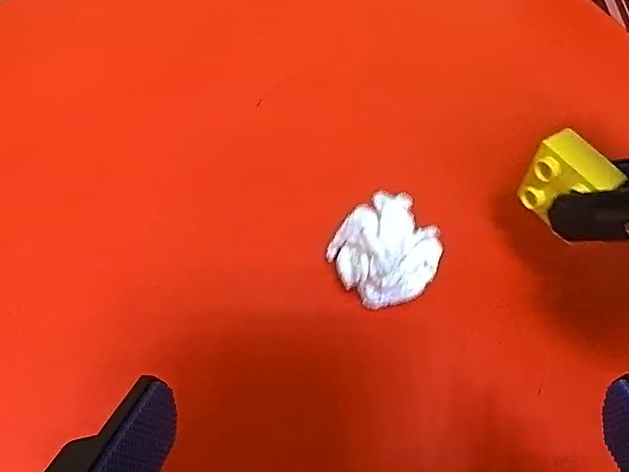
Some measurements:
Scanning the image column by column from left to right, which do you reach first, the white tissue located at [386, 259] or the yellow toy brick located at [563, 166]?

the white tissue

A speaker who always confuses left and right asks for 'the right one' of the white tissue and the yellow toy brick located at [563, 166] in this picture. Which do they actually want, the white tissue or the yellow toy brick located at [563, 166]?

the white tissue

If you crop this photo from the top edge downward, is the yellow toy brick located at [563, 166] the last of the two to be cut away, compared with the white tissue?

no

